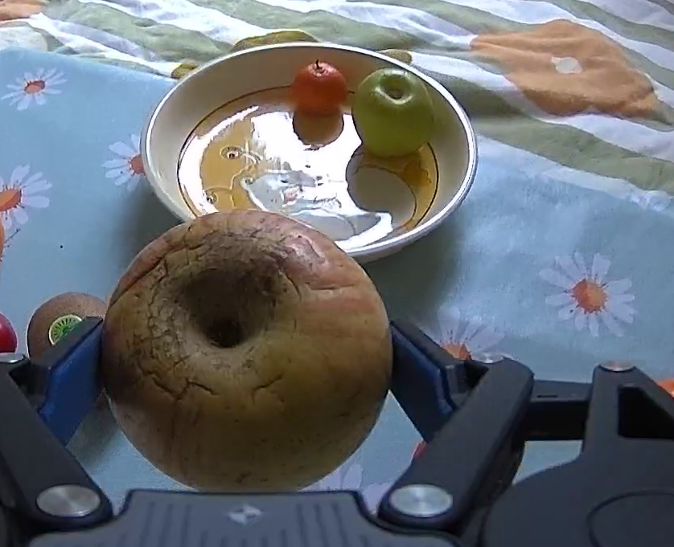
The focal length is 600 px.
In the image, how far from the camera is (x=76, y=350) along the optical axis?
10.9cm

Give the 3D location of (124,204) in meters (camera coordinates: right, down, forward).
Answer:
(-0.127, -0.040, 0.342)

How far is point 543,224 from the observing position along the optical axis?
35.3 centimetres

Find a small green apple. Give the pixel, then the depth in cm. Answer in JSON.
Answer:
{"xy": [393, 112], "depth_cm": 33.7}

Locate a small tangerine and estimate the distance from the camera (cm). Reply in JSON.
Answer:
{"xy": [319, 87], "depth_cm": 38.0}

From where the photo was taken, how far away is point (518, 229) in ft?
1.146

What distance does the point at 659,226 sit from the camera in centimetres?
35.8

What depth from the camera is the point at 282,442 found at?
110 millimetres

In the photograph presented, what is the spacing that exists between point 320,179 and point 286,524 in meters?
0.309

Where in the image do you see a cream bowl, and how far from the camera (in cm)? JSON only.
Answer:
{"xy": [456, 166], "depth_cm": 34.4}

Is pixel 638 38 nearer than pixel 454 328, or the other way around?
pixel 454 328

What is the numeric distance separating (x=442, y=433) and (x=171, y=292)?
0.065 metres

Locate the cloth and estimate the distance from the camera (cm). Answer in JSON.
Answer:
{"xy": [597, 238], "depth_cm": 34.7}

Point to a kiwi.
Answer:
(66, 319)

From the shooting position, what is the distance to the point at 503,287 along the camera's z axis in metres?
0.322

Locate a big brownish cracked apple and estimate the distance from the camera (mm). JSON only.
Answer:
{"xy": [247, 359], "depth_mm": 112}

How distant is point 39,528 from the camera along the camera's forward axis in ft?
0.181

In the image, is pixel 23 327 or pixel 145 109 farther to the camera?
pixel 145 109

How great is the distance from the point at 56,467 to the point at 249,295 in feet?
0.195

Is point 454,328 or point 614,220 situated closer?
point 454,328

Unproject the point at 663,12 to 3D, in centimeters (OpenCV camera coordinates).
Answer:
(64.2, -45.8, 93.9)

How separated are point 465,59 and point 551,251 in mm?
510

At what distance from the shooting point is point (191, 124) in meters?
0.371
